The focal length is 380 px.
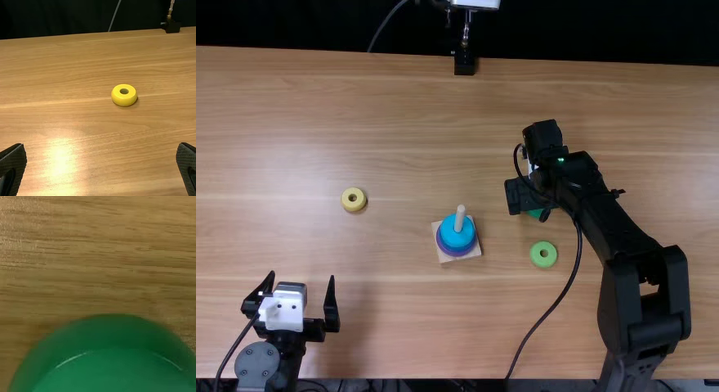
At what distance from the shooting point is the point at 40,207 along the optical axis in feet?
0.34

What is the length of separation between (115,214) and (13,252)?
0.098 feet

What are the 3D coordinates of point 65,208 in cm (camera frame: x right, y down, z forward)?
(-0.9, -2.3, 10.3)

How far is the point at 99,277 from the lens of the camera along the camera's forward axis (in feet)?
0.36

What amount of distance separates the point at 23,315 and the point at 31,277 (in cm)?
1.2

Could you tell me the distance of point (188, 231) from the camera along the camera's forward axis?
0.11 metres

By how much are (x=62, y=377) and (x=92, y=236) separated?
0.130ft

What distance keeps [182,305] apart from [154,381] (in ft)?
0.10

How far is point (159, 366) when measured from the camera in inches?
3.60

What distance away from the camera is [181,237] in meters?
0.11

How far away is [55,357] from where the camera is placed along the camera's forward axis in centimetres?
9.1

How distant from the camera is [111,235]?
0.11 meters

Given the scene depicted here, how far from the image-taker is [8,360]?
0.11m

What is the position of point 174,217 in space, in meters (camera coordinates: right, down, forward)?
(0.022, -0.022, 0.106)

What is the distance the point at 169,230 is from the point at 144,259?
11mm

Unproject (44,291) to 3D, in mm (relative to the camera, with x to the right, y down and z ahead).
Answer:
(-15, -1, 109)

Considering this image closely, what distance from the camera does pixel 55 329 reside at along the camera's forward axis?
0.366ft

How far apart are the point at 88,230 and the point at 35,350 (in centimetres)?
3.5
